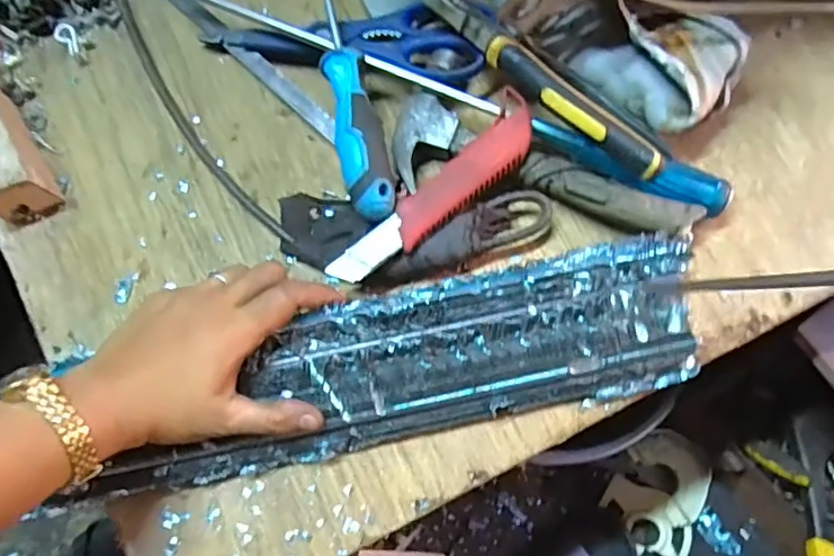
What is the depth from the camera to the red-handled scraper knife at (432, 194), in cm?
39.2
